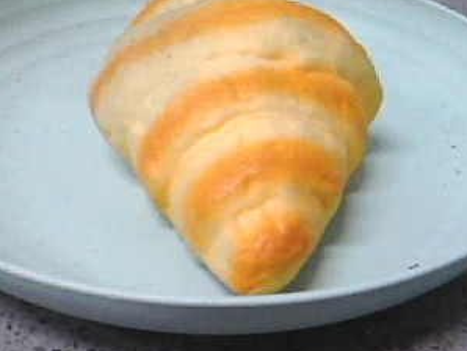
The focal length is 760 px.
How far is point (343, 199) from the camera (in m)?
0.230
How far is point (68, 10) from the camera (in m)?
0.285
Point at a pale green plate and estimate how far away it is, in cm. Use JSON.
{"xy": [456, 199], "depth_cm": 23.2}
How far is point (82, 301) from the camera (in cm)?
15.7
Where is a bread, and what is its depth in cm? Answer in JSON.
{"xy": [237, 129], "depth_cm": 19.2}
